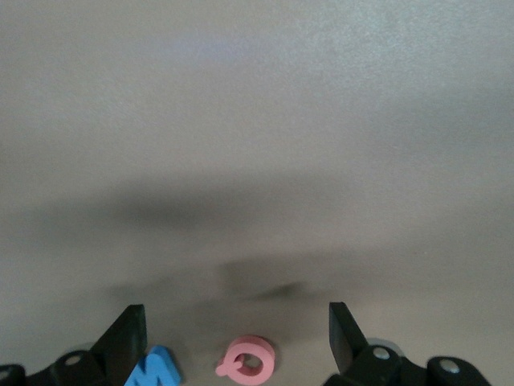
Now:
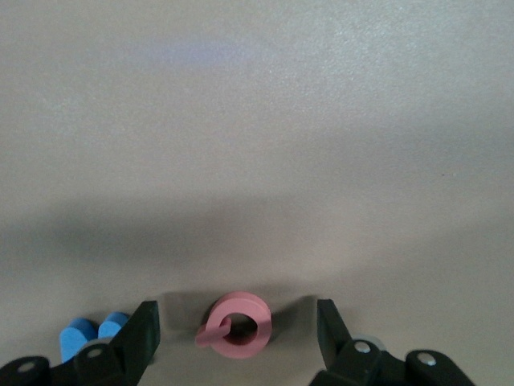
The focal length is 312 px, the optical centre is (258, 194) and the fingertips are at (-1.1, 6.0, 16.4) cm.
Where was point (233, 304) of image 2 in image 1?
[244, 346]
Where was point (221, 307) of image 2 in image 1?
[235, 348]
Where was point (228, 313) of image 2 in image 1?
[240, 353]
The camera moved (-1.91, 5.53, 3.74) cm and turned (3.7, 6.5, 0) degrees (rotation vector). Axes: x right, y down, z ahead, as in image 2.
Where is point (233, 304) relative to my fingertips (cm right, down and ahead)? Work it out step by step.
Same point in image 1: (244, 346)
Lens distortion: small
With the camera's turn undone = (244, 346) rotated by (-3.7, -6.5, 0) degrees = (207, 374)
Shift in y = 374 - 304 = 70 px
Pixels from centre = 374 - 194 = 180 px
Depth = (focal length * move down - pixels from centre * move ahead) / shift = (312 * 5.53 - 180 * 3.74) / 70 = (1725.36 - 673.2) / 70 = 1052.16 / 70 = 15.0 cm
Right of the camera = (x - centre x) * depth / focal length = (233 - 258) * 15.0 / 312 = -1.2 cm
Down from the camera = (y - centre y) * depth / focal length = (304 - 194) * 15.0 / 312 = 5.3 cm
From the fingertips = (right, down, depth) - fingertips = (-1.2, 5.3, 15.0) - (-1.1, 6.0, 16.4) = (-0.1, -0.7, -1.4) cm
Would the fingertips close on that exact spot? yes
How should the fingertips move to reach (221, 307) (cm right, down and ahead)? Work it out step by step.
Same point in image 1: (235, 348)
Lens distortion: small
With the camera's turn undone = (235, 348) rotated by (-3.7, -6.5, 0) degrees = (197, 377)
Shift in y = 377 - 307 = 70 px
Pixels from centre = 377 - 194 = 183 px
Depth = (focal length * move down - pixels from centre * move ahead) / shift = (312 * 5.53 - 183 * 3.74) / 70 = (1725.36 - 684.42) / 70 = 1040.94 / 70 = 14.9 cm
Right of the camera = (x - centre x) * depth / focal length = (221 - 258) * 14.9 / 312 = -1.8 cm
Down from the camera = (y - centre y) * depth / focal length = (307 - 194) * 14.9 / 312 = 5.4 cm
From the fingertips = (right, down, depth) - fingertips = (-1.8, 5.4, 14.9) - (-1.1, 6.0, 16.4) = (-0.7, -0.6, -1.5) cm
Would the fingertips close on that exact spot? yes
